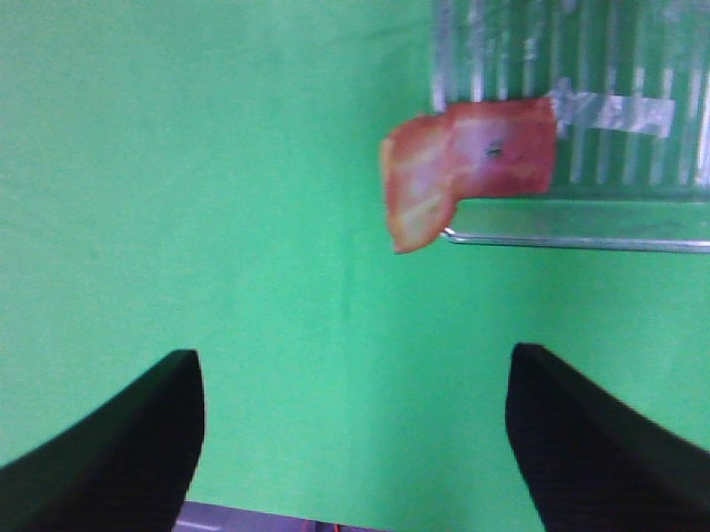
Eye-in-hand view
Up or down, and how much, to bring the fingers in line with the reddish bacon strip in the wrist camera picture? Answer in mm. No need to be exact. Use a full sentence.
To line the gripper up with the reddish bacon strip in its own frame, it must move 24 millimeters up.
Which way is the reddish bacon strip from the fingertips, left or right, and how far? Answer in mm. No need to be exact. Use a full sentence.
Laterally, the reddish bacon strip lies away from the gripper tips by 62 millimeters to the right.
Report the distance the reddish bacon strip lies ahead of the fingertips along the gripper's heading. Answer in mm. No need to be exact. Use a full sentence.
The gripper's remaining advance to be level with the reddish bacon strip is 143 millimeters.
